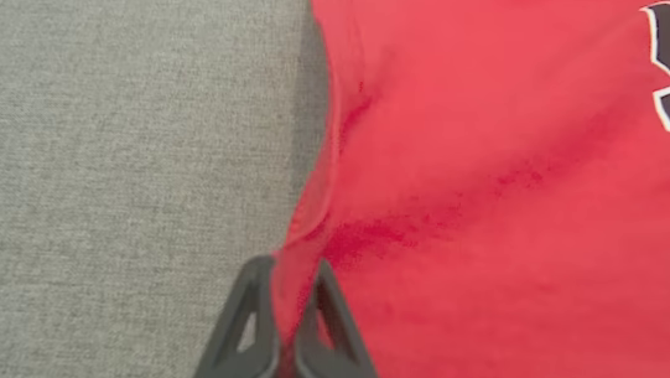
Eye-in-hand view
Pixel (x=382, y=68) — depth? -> 21.9 cm.
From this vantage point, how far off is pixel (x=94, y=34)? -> 24.1 cm.
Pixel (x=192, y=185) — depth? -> 18.3 cm.
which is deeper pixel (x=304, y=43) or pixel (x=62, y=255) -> Pixel (x=304, y=43).
